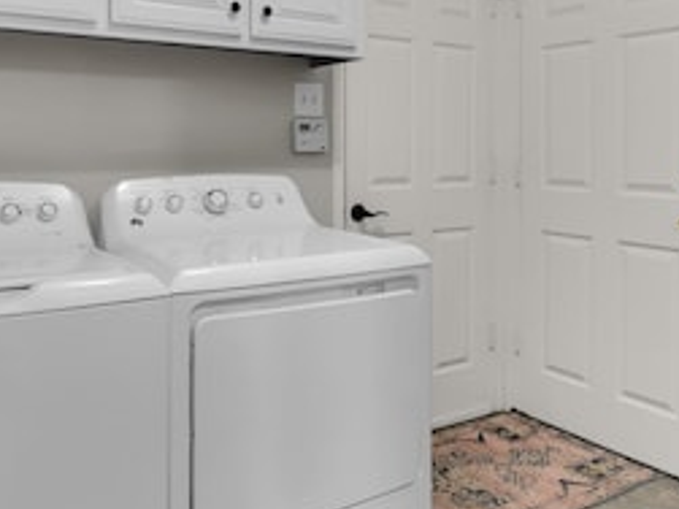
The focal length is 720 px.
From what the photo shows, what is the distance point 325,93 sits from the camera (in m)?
2.56

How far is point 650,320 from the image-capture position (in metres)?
2.74

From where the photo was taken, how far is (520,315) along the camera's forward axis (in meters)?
3.22

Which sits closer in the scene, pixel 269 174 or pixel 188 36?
pixel 188 36

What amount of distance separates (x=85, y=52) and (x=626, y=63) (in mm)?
1943

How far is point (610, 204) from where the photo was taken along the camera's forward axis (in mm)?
2803

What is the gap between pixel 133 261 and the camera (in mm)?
1677

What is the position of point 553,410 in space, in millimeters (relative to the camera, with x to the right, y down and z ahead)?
(873, 616, 3136)

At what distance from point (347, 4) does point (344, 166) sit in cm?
68

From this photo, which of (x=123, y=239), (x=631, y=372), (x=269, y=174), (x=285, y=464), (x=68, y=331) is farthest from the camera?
(x=631, y=372)

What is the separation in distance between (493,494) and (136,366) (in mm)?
1614

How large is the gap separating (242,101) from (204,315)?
108cm

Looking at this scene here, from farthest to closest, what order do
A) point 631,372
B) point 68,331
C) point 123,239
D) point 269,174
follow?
point 631,372, point 269,174, point 123,239, point 68,331

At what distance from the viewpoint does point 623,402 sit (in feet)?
9.40

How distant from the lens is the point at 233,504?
1555 mm

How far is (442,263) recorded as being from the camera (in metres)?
3.03

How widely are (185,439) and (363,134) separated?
1540 millimetres

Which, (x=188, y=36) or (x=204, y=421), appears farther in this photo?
(x=188, y=36)

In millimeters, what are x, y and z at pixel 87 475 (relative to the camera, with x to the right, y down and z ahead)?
(-467, 395, 1362)

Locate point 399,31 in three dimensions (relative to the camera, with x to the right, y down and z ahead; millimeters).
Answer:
(231, -900, 2783)

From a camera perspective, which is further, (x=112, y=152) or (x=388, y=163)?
(x=388, y=163)

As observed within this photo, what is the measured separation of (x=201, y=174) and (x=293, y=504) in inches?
40.8

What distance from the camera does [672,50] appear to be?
8.36 ft
